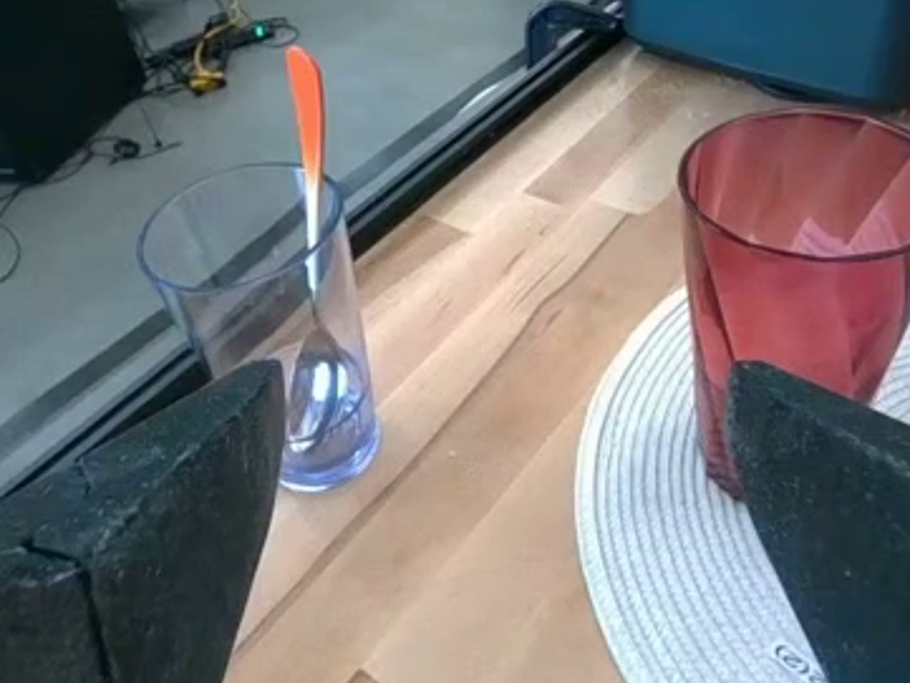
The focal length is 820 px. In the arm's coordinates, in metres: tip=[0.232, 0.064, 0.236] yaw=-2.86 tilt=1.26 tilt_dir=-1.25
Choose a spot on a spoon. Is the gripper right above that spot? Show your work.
Spoon: pixel (308, 109)
Spot straight below the gripper: below the picture
Error right in the picture ≈ -0.071 m
Error up in the picture ≈ 0.226 m
Picture right, in the arm's axes = (cos(yaw), sin(yaw)) = (cos(-2.86), sin(-2.86)) = (-0.961, -0.278)
Picture up, in the arm's axes = (-sin(yaw), cos(yaw)) = (0.278, -0.961)
Move = error right * picture right + error up * picture up = -0.071 * (-0.961, -0.278) + 0.226 * (0.278, -0.961) = (0.131, -0.197) m
Goal = tip + move = (0.232, 0.064) + (0.131, -0.197) = (0.363, -0.133) m
Length of the move = sqrt(0.131^2 + (-0.197)^2) = 0.237 m
Lined up (within 0.02 m)? 0.237 >= 0.02, so no
